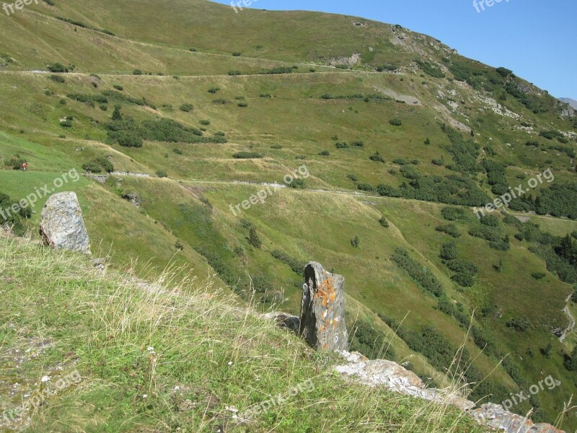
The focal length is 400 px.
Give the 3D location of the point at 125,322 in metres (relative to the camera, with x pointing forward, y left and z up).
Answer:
(7.08, 2.90, -1.88)

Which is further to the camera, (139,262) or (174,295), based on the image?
(139,262)

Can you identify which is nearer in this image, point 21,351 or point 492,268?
point 21,351

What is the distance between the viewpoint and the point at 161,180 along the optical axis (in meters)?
49.6

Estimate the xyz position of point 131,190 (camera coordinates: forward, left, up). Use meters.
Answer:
(43.78, 17.23, 2.81)

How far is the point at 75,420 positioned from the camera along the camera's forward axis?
16.4ft

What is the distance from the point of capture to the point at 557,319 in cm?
6631

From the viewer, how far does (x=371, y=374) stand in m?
8.09

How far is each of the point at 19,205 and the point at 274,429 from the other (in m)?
28.0

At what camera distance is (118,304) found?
308 inches

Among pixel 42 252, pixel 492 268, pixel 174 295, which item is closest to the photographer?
pixel 174 295

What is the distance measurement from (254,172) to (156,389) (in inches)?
2747

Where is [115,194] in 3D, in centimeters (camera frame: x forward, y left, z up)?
(3997, 1740, 221)

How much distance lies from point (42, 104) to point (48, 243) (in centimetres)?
6191

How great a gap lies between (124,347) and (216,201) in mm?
52905

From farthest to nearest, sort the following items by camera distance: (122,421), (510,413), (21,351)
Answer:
(510,413)
(21,351)
(122,421)

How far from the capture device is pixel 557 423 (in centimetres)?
695

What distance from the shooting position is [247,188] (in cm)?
6594

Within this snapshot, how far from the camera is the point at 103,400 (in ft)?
17.9

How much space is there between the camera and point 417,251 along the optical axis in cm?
7362

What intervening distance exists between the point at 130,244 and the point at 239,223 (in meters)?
22.5

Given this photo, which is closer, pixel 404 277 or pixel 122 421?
pixel 122 421

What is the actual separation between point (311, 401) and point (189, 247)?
3450 centimetres
